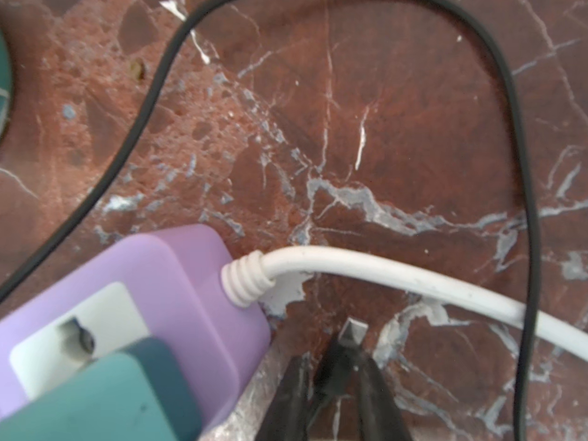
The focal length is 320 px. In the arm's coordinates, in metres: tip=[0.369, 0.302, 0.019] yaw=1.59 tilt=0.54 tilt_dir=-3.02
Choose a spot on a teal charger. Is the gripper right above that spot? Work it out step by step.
Teal charger: at (119, 417)
Going straight down, the gripper lands at: (333, 356)
Offset right in the image ≈ -0.035 m
Offset up in the image ≈ 0.011 m (as if seen from straight overhead; perspective puts the point's pixel below the landing spot)
Image right, in the arm's axes = (cos(yaw), sin(yaw)) = (cos(1.59), sin(1.59)) = (-0.019, 1.000)
Image up, in the arm's axes = (-sin(yaw), cos(yaw)) = (-1.000, -0.019)
Move = offset right * image right + offset up * image up = -0.035 * (-0.019, 1.000) + 0.011 * (-1.000, -0.019) = (-0.010, -0.035) m
Goal = tip + move = (0.369, 0.302) + (-0.010, -0.035) = (0.359, 0.267) m
Length of the move = sqrt((-0.010)^2 + (-0.035)^2) = 0.036 m
Lined up (within 0.02 m)? 0.036 >= 0.02, so no
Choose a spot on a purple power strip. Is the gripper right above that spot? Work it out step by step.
Purple power strip: at (167, 265)
Going straight down, the gripper lands at: (333, 356)
Offset right in the image ≈ -0.039 m
Offset up in the image ≈ 0.032 m
Image right, in the arm's axes = (cos(yaw), sin(yaw)) = (cos(1.59), sin(1.59)) = (-0.019, 1.000)
Image up, in the arm's axes = (-sin(yaw), cos(yaw)) = (-1.000, -0.019)
Move = offset right * image right + offset up * image up = -0.039 * (-0.019, 1.000) + 0.032 * (-1.000, -0.019) = (-0.031, -0.040) m
Goal = tip + move = (0.369, 0.302) + (-0.031, -0.040) = (0.338, 0.262) m
Length of the move = sqrt((-0.031)^2 + (-0.040)^2) = 0.051 m
Lined up (within 0.02 m)? 0.051 >= 0.02, so no
